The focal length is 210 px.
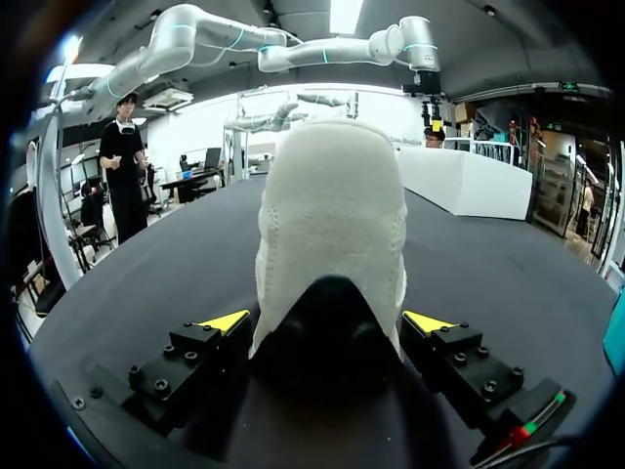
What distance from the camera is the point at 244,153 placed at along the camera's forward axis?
195.4 centimetres

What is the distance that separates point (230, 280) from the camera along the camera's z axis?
17.9 centimetres

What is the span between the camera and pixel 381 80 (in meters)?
3.506

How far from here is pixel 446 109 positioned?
12.011ft

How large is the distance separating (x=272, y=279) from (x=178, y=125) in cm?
639.5

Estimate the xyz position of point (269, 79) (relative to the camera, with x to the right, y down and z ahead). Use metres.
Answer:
(-1.309, -3.628, 3.447)

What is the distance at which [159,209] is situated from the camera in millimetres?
3429

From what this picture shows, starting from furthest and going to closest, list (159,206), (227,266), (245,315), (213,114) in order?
(213,114) > (159,206) > (227,266) > (245,315)

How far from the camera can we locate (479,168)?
1.082ft

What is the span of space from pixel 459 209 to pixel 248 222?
422mm

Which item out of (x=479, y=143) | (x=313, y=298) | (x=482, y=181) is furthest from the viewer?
(x=479, y=143)

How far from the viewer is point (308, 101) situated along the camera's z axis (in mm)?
1287

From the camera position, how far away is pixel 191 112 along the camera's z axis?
376.4 centimetres

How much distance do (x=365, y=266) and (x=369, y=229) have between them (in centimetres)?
1.4

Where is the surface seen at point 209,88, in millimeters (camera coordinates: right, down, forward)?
(-2858, -3693, 3337)

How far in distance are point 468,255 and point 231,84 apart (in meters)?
5.417

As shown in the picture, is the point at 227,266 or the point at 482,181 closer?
the point at 227,266

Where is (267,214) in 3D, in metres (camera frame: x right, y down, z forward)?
(-0.024, -0.010, 0.080)

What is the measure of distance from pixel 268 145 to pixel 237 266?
16.128 ft

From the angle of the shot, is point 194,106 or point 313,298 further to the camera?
point 194,106

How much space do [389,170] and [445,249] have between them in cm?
21.0

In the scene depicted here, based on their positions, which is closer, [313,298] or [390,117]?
[313,298]

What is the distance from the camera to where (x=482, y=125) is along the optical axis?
2.387 m
